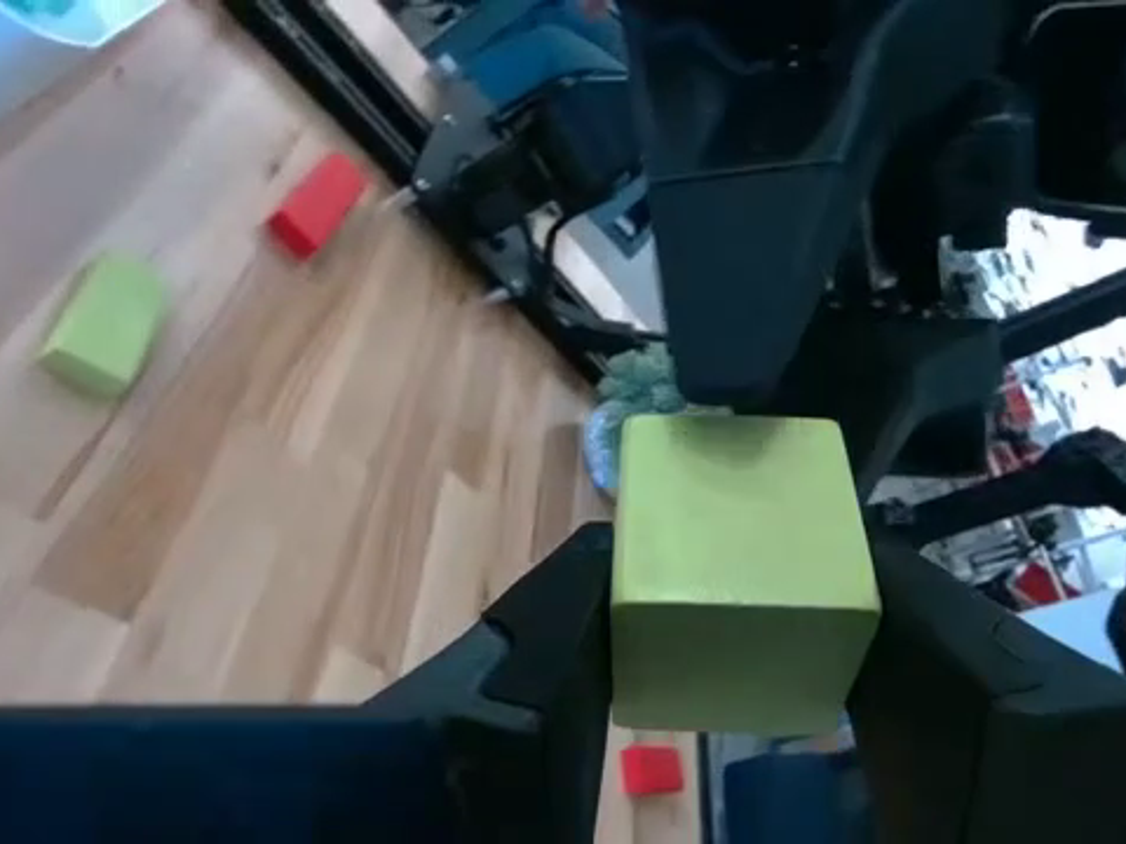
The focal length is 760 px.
Guess how far the yellow-green block at x=747, y=594 is from the lens. Answer in cm. Answer: Roughly 8 centimeters
Looking at the picture, what's the actual width of the yellow-green block at x=747, y=594, in cm? Answer: Roughly 3 centimeters
